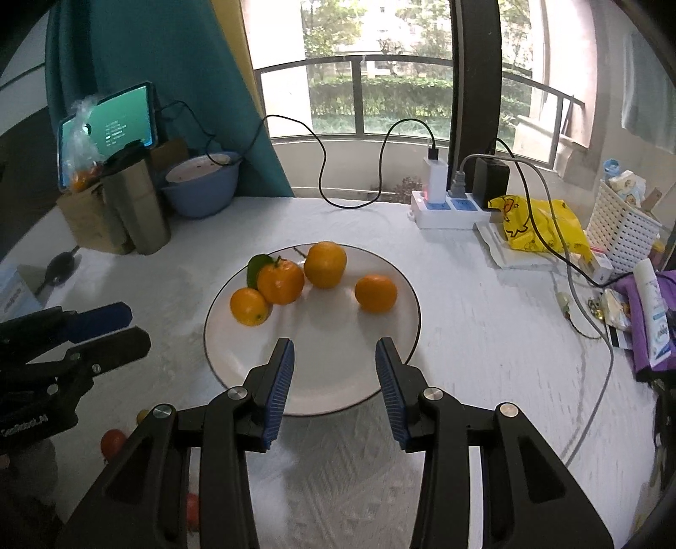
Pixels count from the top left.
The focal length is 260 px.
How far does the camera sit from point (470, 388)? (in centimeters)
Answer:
16.7 cm
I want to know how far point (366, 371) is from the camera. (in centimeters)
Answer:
18.3 cm
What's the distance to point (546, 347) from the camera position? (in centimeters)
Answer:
17.5 cm
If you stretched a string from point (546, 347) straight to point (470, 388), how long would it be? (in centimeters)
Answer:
9.5 cm
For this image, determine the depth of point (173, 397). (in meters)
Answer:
0.174 m
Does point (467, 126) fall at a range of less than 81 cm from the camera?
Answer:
yes
